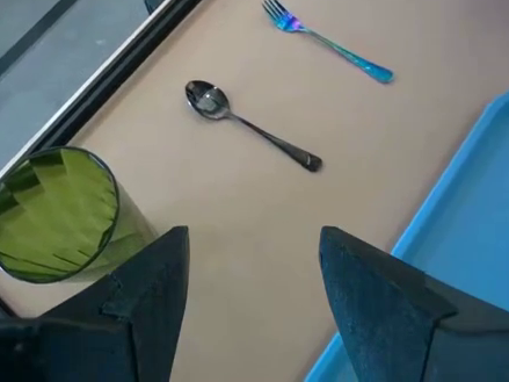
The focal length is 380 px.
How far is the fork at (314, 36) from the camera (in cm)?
47.0
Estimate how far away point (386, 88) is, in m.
0.42
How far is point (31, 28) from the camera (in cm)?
176.8
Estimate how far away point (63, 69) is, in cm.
165.3
